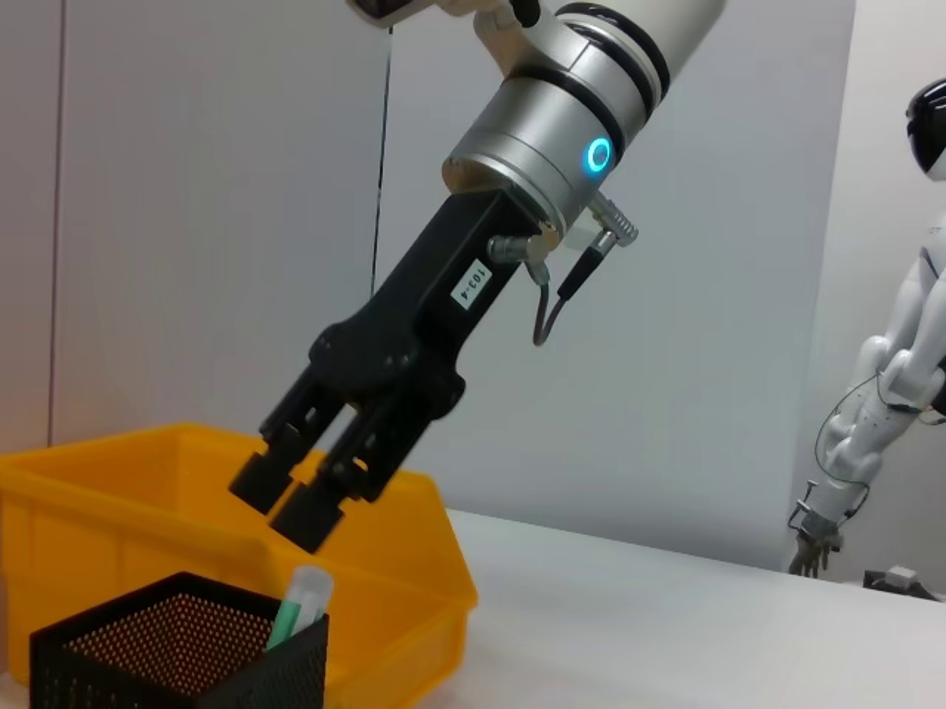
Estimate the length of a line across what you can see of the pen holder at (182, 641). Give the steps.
Actual size ≈ 9.6 cm
Edge pixels: (31, 641), (325, 641)
Size in pixels = 325 - 31 = 294 px
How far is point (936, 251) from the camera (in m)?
1.922
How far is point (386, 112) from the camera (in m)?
0.840
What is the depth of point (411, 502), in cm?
48.9
